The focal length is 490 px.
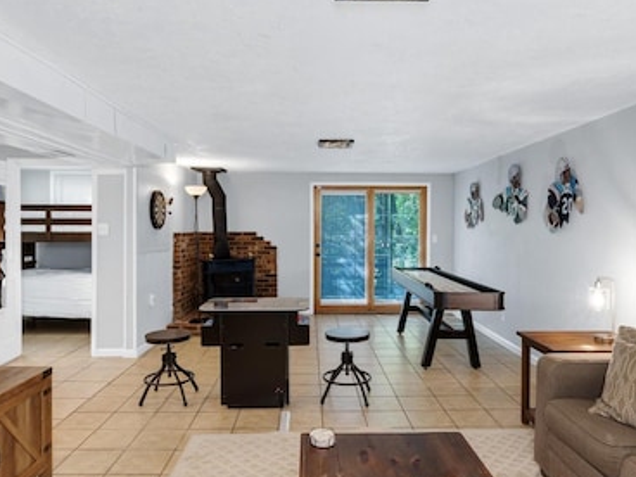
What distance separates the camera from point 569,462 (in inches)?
101

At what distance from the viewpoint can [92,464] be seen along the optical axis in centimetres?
303

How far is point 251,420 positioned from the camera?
3678 mm

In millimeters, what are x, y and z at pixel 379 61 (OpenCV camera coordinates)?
(310, -898, 2432)

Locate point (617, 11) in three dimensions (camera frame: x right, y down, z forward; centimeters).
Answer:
(117, -89, 189)

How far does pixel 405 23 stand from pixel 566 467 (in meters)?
2.36

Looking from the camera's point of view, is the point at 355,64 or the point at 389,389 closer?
the point at 355,64

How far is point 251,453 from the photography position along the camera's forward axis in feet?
10.3

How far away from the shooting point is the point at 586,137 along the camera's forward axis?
401 centimetres

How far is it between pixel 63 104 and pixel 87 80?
0.73ft

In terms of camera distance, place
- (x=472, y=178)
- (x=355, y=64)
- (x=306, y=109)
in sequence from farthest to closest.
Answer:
(x=472, y=178), (x=306, y=109), (x=355, y=64)

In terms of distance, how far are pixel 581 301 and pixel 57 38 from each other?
418cm

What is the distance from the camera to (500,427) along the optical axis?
11.7ft

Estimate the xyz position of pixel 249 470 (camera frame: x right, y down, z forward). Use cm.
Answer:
(-41, 138, 294)

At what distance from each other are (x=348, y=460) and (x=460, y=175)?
6.06 meters

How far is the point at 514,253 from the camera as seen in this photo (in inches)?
219

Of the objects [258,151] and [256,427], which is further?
[258,151]

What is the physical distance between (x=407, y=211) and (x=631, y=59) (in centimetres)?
546

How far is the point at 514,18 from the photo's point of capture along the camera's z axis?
6.38ft

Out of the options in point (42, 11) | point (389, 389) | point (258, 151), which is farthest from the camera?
point (258, 151)

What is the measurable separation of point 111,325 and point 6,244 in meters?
1.35

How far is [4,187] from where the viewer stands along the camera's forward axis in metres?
4.90

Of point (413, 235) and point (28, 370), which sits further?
point (413, 235)
